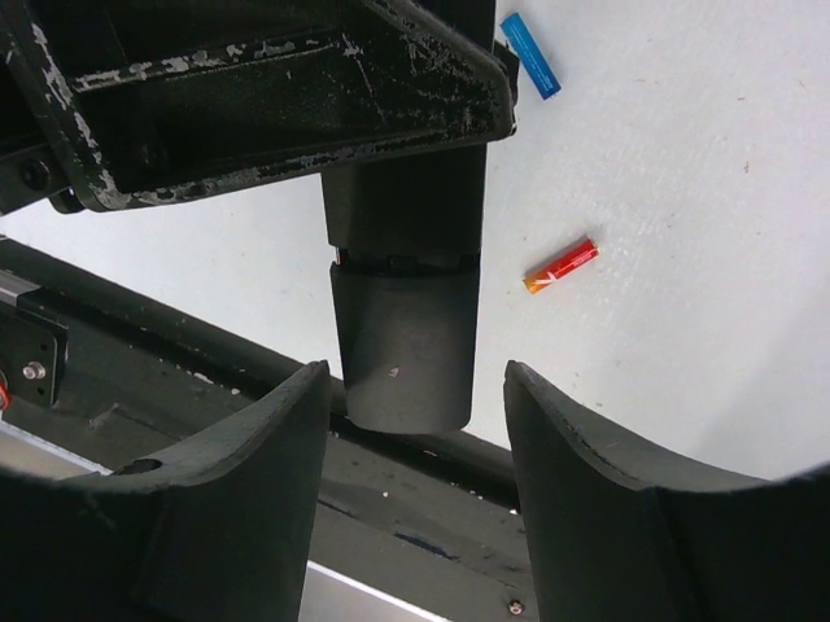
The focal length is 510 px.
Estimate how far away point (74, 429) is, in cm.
39.4
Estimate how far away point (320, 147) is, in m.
0.101
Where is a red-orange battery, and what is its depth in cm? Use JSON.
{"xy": [586, 252], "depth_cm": 27.5}
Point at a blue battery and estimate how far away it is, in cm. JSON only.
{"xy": [514, 26], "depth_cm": 24.4}
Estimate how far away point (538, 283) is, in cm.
28.6
